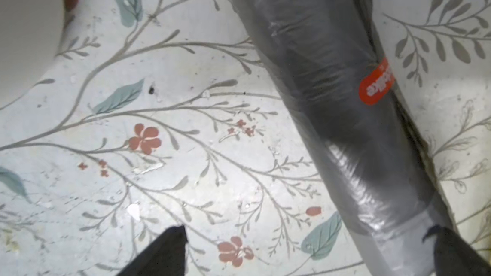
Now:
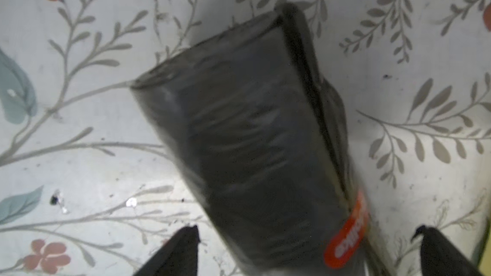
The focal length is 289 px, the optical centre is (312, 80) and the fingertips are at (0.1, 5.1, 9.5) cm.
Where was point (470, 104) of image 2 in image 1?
[484, 6]
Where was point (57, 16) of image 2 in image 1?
out of view
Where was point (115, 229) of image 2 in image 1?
[194, 117]
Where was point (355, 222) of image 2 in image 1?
[382, 73]
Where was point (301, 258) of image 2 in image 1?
[340, 91]
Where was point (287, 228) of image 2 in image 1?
[328, 64]
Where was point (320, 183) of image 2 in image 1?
[349, 26]
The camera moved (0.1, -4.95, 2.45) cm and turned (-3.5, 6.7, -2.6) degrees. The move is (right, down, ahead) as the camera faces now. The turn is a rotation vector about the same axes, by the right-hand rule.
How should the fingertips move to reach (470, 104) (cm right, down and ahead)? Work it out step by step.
Match in image 1: (484, 6)
Lens distortion: small
With the camera's turn undone = (484, 6) rotated by (3.5, -6.7, 2.6) degrees = (447, -1)
Disparity in y = -1 − 104 = -105 px
Pixels from centre = -1 − 80 = -81 px
Depth = (focal length × move down − pixels from centre × move ahead) ÷ disparity = (289 × (-4.95) − (-81) × 2.45) ÷ (-105) = (-1430.55 − (-198.45)) ÷ (-105) = -1232.1 ÷ (-105) = 11.7 cm
Right of the camera = (x − centre x) × depth ÷ focal length = (470 − 312) × 11.7 ÷ 289 = 6.4 cm
Down from the camera = (y − centre y) × depth ÷ focal length = (104 − 80) × 11.7 ÷ 289 = 1.0 cm
From the fingertips = (right, down, depth) − fingertips = (6.4, 1.0, 11.7) − (0.1, 5.1, 9.5) = (6.3, -4.1, 2.2) cm
Between the fingers? no
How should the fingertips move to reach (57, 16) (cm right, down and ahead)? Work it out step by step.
Match in image 1: out of view, so can't triangulate
Depth ≈ 9.3 cm
Right of the camera ≈ -8.2 cm
Down from the camera ≈ -1.9 cm
From the fingertips = (right, down, depth) − fingertips = (-8.2, -1.9, 9.3) − (0.1, 5.1, 9.5) = (-8.3, -7.0, -0.2) cm
Between the fingers? no
